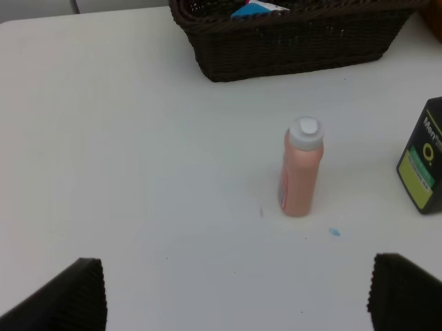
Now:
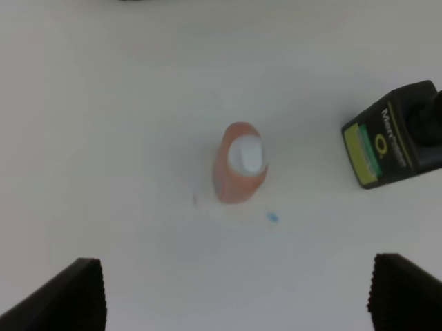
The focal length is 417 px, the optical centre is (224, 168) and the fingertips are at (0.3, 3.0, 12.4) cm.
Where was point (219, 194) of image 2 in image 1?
[283, 203]
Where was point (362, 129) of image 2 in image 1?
[412, 151]
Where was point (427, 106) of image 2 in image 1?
out of view
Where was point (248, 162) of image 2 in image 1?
[305, 126]
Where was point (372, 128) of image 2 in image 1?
[419, 144]
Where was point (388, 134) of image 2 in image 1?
[431, 137]
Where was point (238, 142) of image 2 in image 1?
[298, 120]
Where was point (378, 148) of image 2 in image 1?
[426, 157]
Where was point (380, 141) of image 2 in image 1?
[427, 150]
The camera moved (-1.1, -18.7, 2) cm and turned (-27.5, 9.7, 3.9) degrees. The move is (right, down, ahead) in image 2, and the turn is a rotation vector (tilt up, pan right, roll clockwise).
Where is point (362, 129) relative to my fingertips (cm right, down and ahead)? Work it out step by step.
In image 1: (412, 151)
Lens distortion: small
Without the rotation = (412, 151) rotated by (27.5, -9.7, -3.9) degrees = (344, -75)
Parallax in y = -75 - 129 = -204 px
Pixels from centre = -75 - 168 = -243 px
Depth = (focal length * move down - pixels from centre * move ahead) / parallax = (417 * (-18.7) - (-243) * 2) / (-204) = (-7797.9 - (-486)) / (-204) = -7311.9 / (-204) = 35.8 cm
Right of the camera = (x - centre x) * depth / focal length = (362 - 224) * 35.8 / 417 = 11.8 cm
Down from the camera = (y - centre y) * depth / focal length = (129 - 168) * 35.8 / 417 = -3.3 cm
Offset = (right, down, depth) - fingertips = (11.8, -3.3, 35.8) - (0.3, 3.0, 12.4) = (11.5, -6.3, 23.4) cm
Would the fingertips close on that exact spot? no
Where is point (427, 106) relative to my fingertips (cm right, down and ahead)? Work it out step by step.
In image 1: out of view, so can't triangulate
Depth: about 28.1 cm
Right of the camera: about 13.5 cm
Down from the camera: about -4.1 cm
Offset = (right, down, depth) - fingertips = (13.5, -4.1, 28.1) - (0.3, 3.0, 12.4) = (13.2, -7.1, 15.7) cm
Would the fingertips close on that exact spot? no
